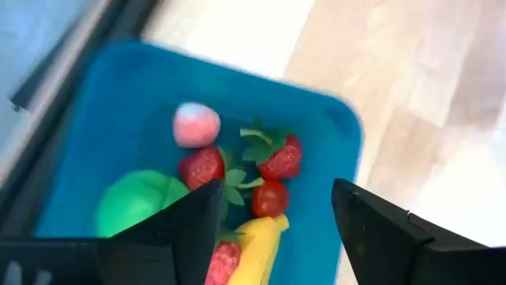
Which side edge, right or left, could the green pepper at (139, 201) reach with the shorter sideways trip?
left
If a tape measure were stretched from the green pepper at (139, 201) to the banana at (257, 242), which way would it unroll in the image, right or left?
right
